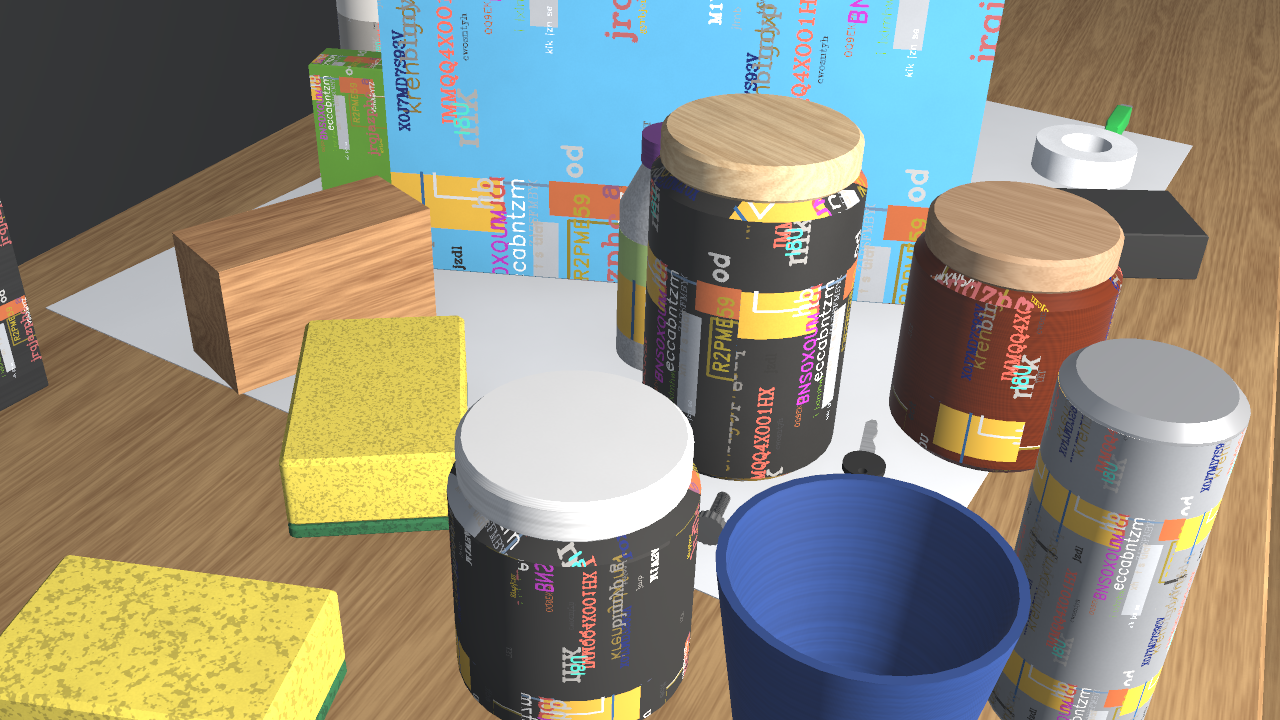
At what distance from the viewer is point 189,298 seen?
0.59m

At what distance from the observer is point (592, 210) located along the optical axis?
657 millimetres

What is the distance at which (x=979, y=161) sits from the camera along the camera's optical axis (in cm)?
83.8

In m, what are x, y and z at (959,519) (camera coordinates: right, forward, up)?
(0.097, 0.381, -0.048)

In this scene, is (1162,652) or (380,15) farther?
(380,15)

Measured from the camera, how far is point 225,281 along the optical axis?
548 millimetres

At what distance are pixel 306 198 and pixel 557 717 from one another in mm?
312

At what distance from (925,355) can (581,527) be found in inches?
8.76

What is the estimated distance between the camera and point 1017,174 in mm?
822

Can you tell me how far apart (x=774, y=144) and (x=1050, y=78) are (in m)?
0.59

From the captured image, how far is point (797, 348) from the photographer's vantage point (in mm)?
497

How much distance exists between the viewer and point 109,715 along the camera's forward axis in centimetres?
37.1

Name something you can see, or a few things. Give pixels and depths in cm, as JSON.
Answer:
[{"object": "plug", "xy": [1119, 119], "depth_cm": 87.6}, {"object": "can", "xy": [1117, 526], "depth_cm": 36.2}]

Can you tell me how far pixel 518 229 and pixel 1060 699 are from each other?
0.38 metres

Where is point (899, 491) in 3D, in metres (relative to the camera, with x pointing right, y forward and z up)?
(0.081, 0.391, -0.041)

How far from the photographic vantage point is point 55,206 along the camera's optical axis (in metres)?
0.93

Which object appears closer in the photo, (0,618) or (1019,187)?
(0,618)

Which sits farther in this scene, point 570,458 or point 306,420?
point 306,420
